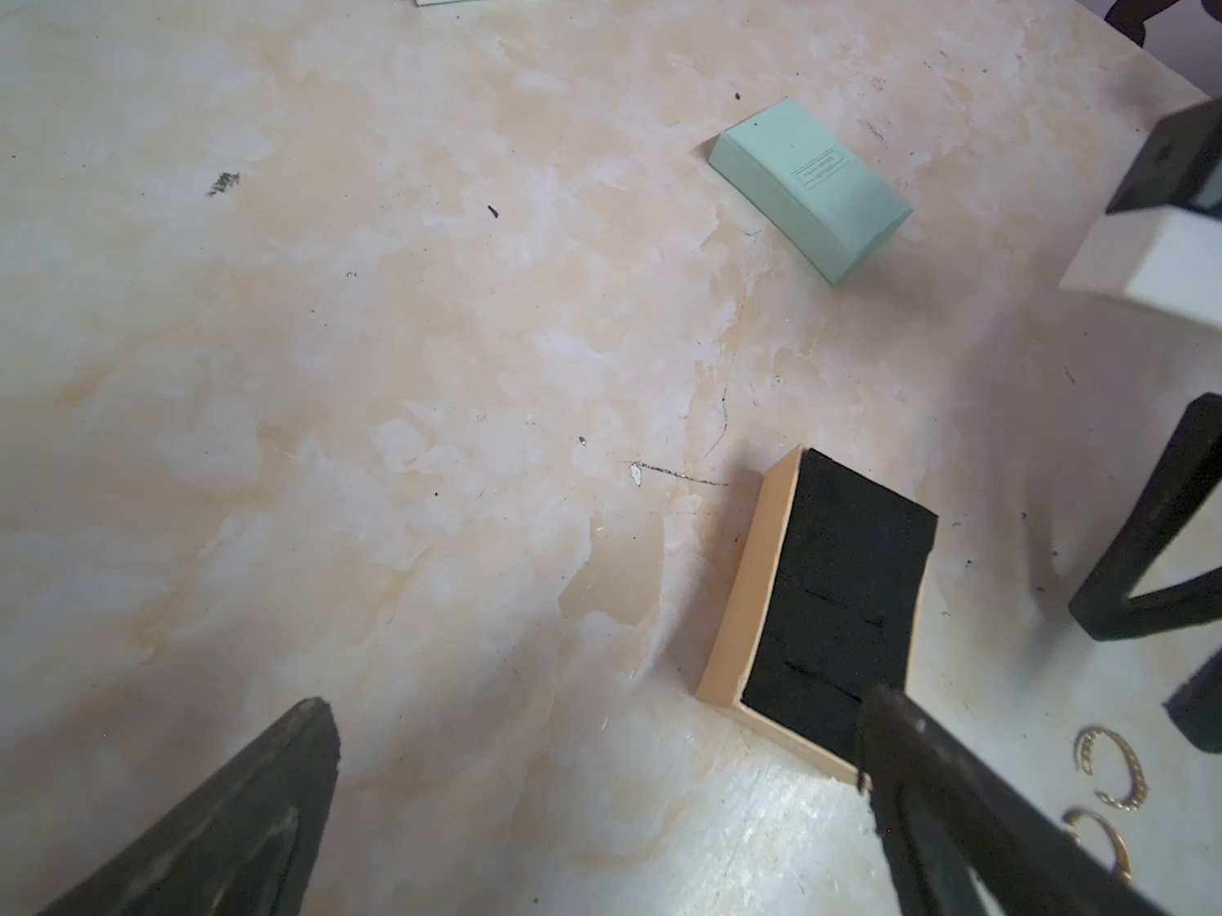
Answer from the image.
The black foam insert at <833, 647> is at a depth of fifteen centimetres.
The overall length of the mint-green box at <779, 155> works out to eight centimetres.
The span of the black foam insert at <833, 647> along its longest direction is seven centimetres.
The distance from the mint-green box at <779, 155> to the black foam insert at <833, 647> is nineteen centimetres.
The mint-green box at <779, 155> has a width of five centimetres.
To fit around the black foam insert at <833, 647>, the fingers should spread four centimetres.
